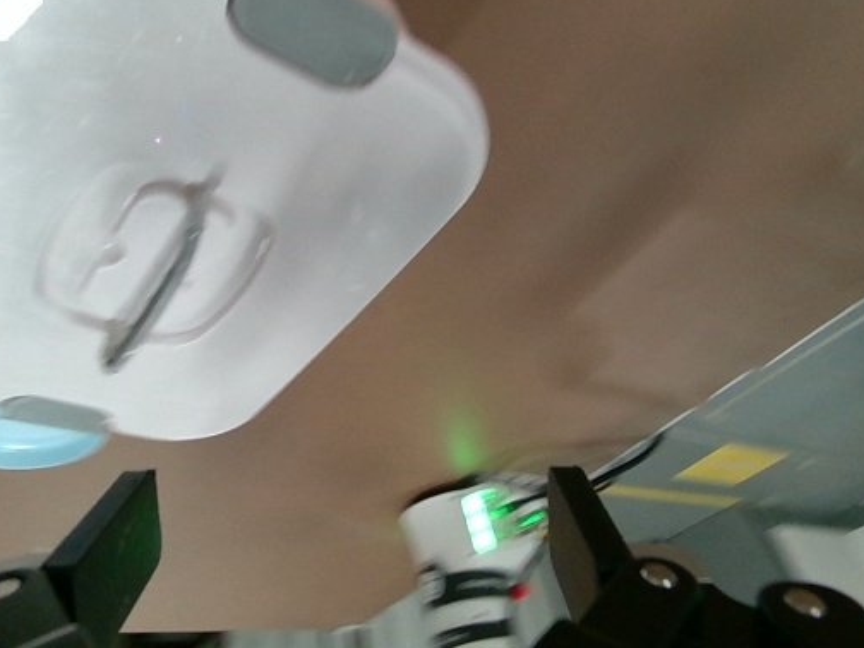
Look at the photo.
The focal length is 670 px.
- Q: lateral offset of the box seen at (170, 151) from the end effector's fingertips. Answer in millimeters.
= 86 to the left
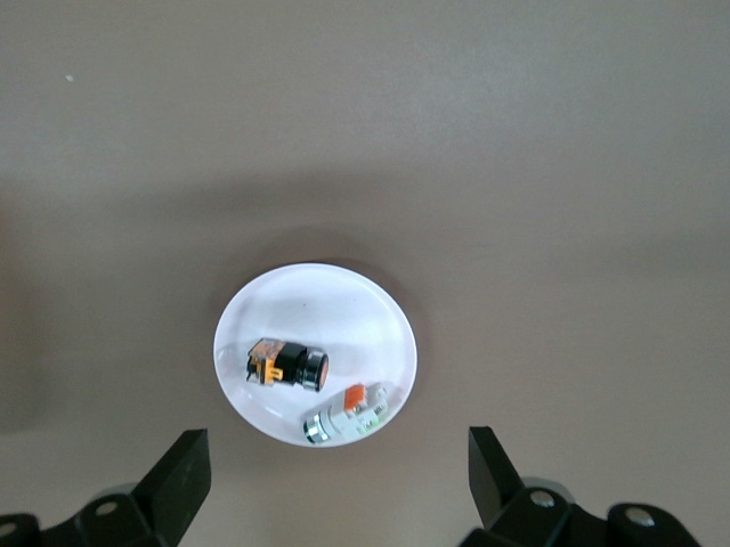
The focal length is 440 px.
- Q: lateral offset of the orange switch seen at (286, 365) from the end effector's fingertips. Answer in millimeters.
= 56 to the left
